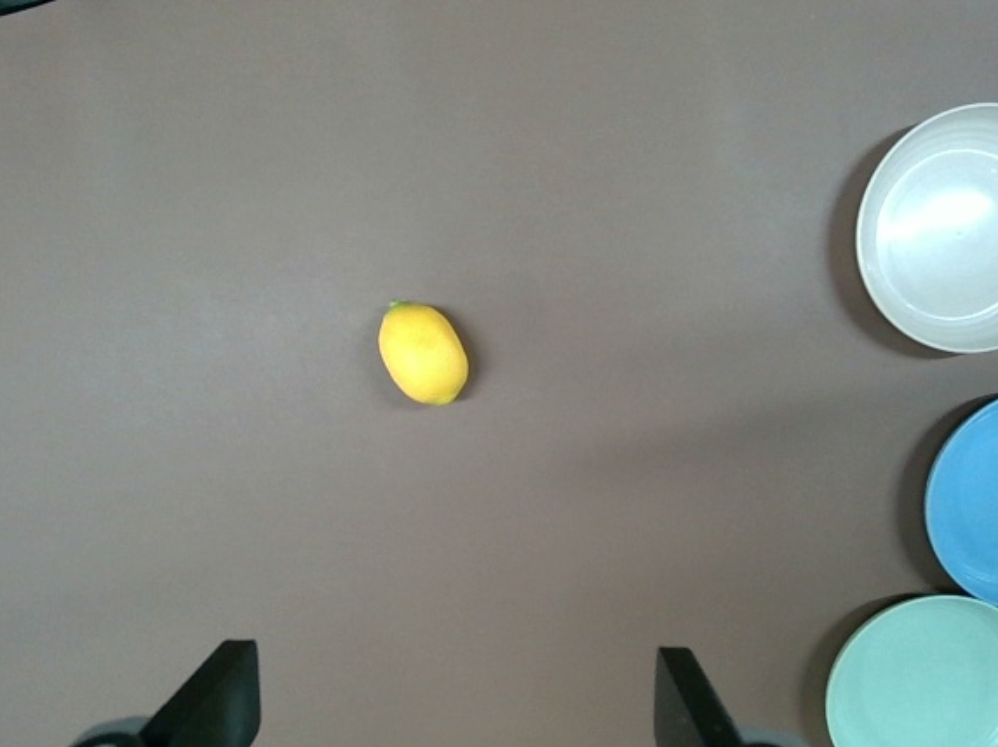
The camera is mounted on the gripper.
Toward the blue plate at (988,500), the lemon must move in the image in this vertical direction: down.
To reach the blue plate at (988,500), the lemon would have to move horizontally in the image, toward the right.
